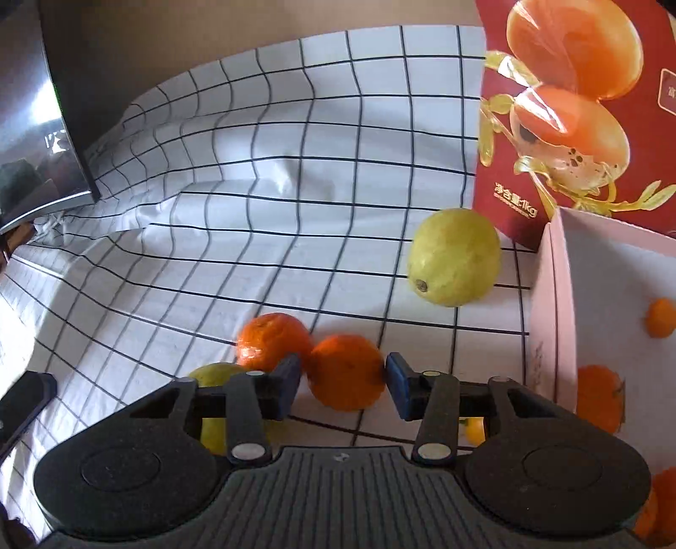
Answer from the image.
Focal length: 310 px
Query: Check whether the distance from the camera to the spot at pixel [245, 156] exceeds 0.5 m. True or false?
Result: false
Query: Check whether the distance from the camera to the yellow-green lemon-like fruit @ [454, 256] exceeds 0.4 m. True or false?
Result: false
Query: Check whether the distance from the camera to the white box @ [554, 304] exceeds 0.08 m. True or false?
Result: true
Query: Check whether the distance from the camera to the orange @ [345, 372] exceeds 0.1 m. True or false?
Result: true
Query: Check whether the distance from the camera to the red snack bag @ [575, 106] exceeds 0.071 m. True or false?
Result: true
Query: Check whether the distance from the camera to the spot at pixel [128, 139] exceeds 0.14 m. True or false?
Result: true
